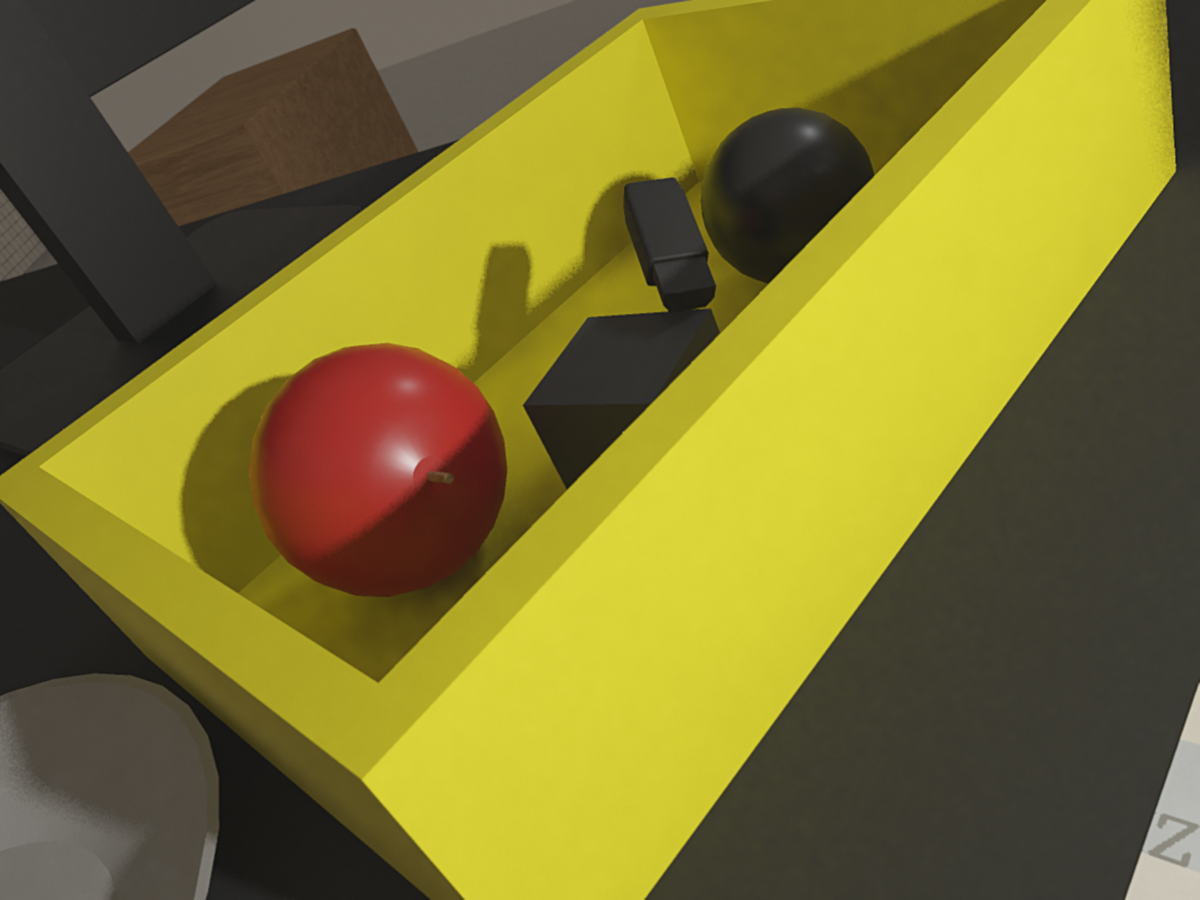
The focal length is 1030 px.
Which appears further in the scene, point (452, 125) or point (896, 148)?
point (452, 125)

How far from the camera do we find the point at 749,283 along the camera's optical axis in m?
0.365

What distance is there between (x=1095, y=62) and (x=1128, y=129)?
0.032 m

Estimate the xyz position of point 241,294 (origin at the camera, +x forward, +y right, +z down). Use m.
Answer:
(0.539, -0.187, -0.081)

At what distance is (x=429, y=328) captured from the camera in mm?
366

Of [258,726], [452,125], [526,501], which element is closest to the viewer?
[258,726]

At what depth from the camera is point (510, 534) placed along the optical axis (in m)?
0.304

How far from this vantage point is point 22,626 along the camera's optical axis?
14.83 inches

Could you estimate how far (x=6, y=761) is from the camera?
290mm

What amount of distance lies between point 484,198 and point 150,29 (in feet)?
0.976

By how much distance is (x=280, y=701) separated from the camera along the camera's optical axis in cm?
16.9

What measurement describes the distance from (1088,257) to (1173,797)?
16.5 centimetres

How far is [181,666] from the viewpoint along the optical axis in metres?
0.248

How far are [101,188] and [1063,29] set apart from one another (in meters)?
0.449

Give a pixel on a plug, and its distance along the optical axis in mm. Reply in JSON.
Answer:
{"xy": [668, 243], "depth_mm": 285}

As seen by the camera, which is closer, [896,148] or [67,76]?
[896,148]

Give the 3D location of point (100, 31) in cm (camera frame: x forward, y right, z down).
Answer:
(53.2, -25.7, -21.5)

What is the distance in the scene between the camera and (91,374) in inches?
20.89
